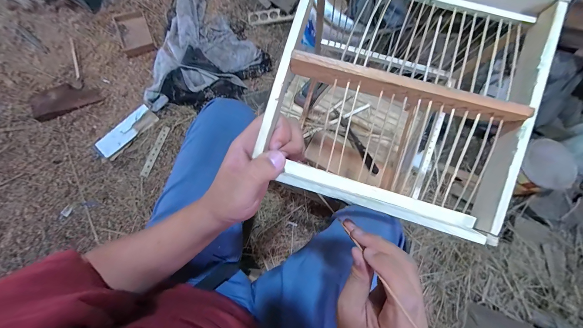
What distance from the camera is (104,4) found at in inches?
38.05

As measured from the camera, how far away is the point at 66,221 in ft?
2.683

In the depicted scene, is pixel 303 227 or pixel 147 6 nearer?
pixel 303 227

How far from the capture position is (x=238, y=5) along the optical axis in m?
1.082

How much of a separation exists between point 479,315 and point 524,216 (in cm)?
41.7

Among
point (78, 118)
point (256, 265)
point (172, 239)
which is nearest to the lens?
point (172, 239)

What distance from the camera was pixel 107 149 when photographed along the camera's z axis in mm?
876

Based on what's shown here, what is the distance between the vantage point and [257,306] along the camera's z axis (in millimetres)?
450

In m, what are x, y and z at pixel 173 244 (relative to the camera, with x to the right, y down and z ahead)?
(-0.135, 0.092, 0.281)

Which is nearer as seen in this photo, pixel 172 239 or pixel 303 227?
pixel 172 239

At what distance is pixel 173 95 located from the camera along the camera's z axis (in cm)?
91.4

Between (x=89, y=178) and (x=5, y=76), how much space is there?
0.553 metres

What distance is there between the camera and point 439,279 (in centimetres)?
84.2

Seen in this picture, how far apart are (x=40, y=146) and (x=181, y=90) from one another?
0.529m

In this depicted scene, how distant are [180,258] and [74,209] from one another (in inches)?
31.25

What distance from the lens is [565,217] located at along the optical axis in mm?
931

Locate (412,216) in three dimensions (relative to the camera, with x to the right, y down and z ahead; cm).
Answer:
(10.6, 4.6, 21.5)

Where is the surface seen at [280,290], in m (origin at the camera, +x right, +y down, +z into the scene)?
(-0.021, 0.238, 0.463)

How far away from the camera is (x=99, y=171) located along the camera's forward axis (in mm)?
868

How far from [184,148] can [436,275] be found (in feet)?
2.968

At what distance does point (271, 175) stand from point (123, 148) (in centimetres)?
89.6

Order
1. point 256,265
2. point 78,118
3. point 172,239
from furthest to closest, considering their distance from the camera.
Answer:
point 78,118 → point 256,265 → point 172,239

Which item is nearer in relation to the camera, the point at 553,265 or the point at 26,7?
the point at 553,265
